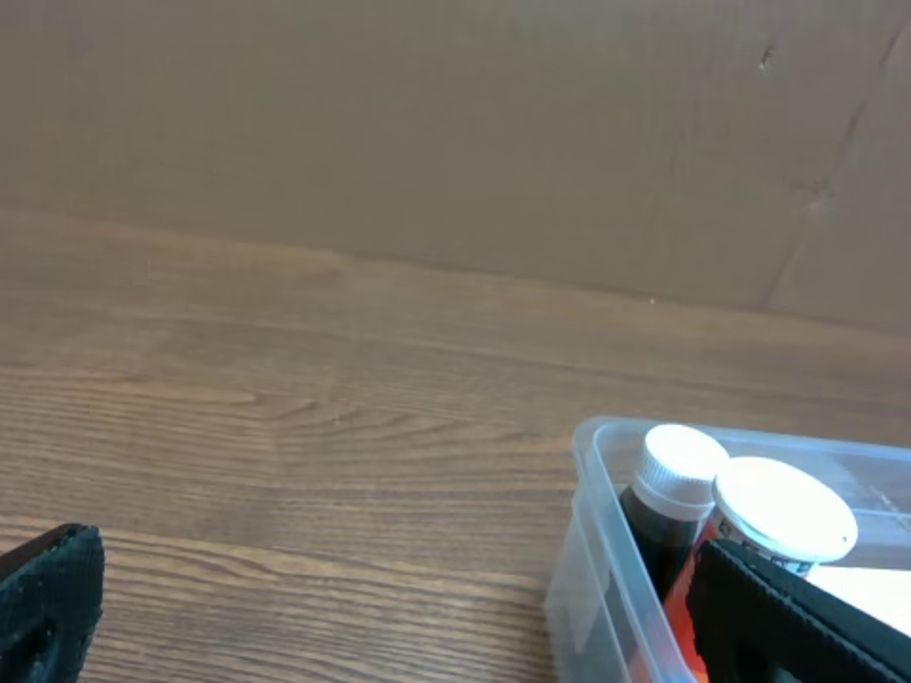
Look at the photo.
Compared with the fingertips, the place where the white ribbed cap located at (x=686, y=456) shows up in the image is higher.
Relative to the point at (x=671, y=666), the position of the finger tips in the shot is higher.
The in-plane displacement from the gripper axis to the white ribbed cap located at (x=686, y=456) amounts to 0.101 meters to the right and 0.057 meters down.
